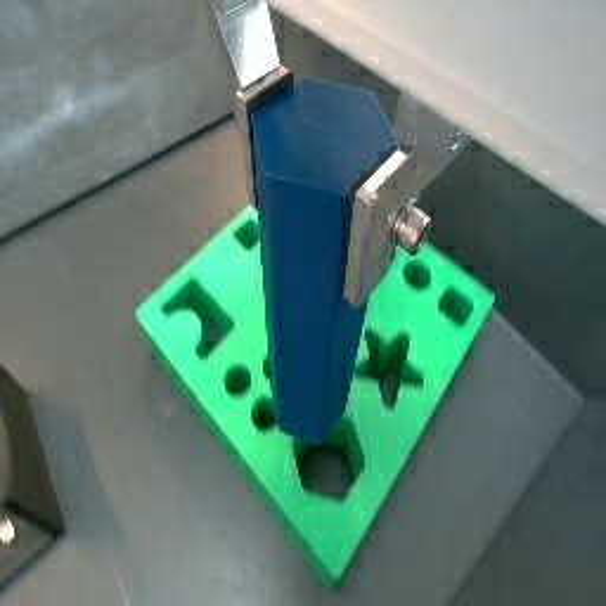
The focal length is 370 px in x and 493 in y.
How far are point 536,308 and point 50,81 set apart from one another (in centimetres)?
57.9

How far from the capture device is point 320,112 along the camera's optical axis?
0.134 meters

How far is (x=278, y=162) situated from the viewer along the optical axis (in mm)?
119

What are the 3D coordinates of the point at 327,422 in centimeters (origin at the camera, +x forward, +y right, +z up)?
(20.6, 1.8, -5.0)

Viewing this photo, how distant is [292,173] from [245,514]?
244 mm

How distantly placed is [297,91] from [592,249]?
0.291 m

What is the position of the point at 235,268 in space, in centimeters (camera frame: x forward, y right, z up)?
(34.8, -5.7, 2.4)

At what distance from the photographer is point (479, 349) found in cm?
36.8

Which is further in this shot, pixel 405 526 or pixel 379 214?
pixel 405 526

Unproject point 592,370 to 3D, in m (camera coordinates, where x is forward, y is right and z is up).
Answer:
(0.330, 0.267, -0.046)

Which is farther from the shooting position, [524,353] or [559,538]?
[524,353]

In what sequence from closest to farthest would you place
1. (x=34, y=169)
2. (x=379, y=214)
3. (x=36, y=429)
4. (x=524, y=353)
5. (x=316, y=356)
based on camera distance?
(x=379, y=214), (x=316, y=356), (x=36, y=429), (x=524, y=353), (x=34, y=169)

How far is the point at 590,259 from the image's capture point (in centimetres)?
30.3

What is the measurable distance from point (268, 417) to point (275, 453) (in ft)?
0.134

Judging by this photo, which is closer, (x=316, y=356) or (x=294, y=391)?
(x=316, y=356)

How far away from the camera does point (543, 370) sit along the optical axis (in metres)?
0.356

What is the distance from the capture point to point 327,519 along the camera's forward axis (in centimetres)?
24.8

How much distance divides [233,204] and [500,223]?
29.9 centimetres

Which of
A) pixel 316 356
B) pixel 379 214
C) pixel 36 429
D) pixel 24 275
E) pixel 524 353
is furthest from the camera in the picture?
pixel 24 275

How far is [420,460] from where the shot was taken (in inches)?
12.48

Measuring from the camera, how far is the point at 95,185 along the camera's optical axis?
0.472 meters

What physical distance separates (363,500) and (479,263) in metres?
0.238

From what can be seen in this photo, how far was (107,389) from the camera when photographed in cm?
34.8
